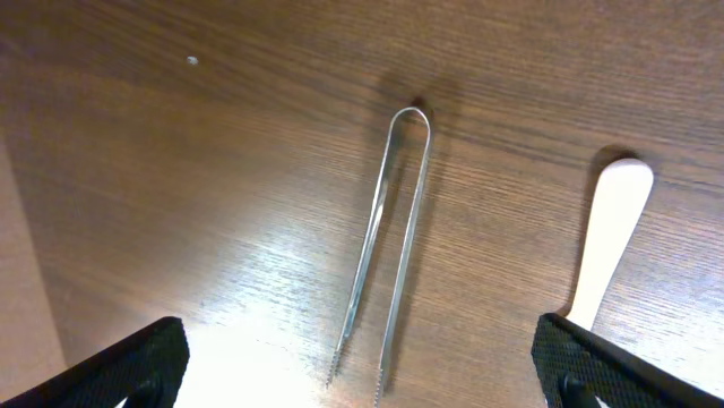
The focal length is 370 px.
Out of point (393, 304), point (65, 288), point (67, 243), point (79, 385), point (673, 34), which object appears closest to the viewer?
point (79, 385)

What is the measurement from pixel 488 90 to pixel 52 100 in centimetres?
32.4

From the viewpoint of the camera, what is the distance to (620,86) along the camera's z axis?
16.8 cm

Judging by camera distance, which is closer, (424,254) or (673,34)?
(673,34)

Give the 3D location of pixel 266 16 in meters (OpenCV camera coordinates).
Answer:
(-0.055, -0.107, 0.208)

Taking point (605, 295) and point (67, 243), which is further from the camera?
point (67, 243)

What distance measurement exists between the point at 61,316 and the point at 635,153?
537 millimetres

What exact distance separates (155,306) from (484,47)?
0.34m

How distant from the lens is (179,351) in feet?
0.30

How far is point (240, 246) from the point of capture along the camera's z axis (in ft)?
0.91

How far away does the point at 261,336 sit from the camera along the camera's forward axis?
30.6cm

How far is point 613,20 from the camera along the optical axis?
160 mm

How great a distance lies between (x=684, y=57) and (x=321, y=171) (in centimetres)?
18.6

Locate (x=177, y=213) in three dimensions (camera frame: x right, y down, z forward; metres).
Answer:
(-0.146, 0.007, 0.286)

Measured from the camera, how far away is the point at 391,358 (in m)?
0.27

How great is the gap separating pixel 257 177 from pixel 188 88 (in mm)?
73

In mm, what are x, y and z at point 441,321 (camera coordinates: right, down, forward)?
(52, 77, 244)

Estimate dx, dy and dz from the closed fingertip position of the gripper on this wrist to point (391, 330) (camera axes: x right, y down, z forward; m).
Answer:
(0.021, 0.055, 0.165)

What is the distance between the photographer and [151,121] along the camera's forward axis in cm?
26.2

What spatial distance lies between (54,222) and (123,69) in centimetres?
18.9

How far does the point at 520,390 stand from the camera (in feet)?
0.80

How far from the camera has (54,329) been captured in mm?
415

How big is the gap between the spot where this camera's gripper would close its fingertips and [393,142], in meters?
0.14

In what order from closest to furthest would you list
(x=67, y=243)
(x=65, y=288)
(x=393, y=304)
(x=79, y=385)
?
(x=79, y=385)
(x=393, y=304)
(x=67, y=243)
(x=65, y=288)

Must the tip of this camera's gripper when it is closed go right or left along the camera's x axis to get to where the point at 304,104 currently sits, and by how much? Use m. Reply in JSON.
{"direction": "left", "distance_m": 0.034}

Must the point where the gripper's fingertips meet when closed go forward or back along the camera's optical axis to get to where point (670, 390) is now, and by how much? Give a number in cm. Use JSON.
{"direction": "back", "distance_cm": 3.8}

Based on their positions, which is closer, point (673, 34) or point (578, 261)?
point (673, 34)
